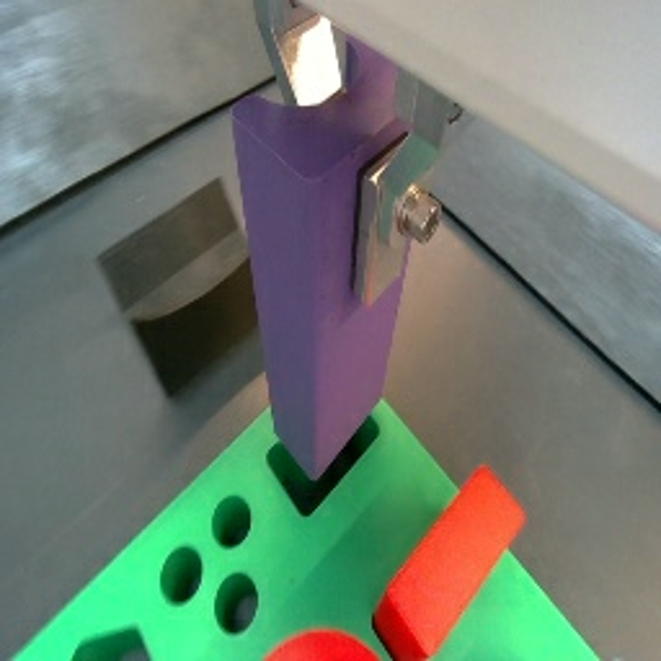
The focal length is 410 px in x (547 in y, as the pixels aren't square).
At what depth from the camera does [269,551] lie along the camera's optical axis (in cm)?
21.6

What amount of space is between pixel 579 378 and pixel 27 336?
0.458 meters

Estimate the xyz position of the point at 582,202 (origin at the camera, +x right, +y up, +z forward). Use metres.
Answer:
(0.218, 0.082, 0.337)

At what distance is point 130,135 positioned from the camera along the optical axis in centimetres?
43.6

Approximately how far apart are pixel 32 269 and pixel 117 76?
17.7cm

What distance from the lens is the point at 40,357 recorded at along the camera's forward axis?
0.331 metres

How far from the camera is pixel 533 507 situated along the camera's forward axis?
10.85 inches

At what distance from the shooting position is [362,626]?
7.88 inches

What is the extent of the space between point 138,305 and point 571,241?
14.64 inches

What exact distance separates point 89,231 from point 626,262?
0.480 meters

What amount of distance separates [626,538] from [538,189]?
217 millimetres

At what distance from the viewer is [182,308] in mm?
278

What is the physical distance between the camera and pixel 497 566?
212mm

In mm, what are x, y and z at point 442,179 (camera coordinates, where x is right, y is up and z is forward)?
(120, 116, 404)

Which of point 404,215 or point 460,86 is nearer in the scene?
point 460,86

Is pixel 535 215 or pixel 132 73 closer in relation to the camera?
pixel 535 215

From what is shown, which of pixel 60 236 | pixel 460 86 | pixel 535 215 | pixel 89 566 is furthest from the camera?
pixel 60 236

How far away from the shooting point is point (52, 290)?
0.363 meters

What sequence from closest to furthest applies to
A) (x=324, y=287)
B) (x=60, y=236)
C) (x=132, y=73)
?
(x=324, y=287)
(x=60, y=236)
(x=132, y=73)

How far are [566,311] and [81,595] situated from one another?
0.375m

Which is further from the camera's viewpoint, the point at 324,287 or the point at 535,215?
the point at 535,215

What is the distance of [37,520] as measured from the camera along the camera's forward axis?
0.273 metres

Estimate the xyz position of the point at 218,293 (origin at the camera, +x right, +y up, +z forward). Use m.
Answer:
(-0.076, 0.022, 0.296)
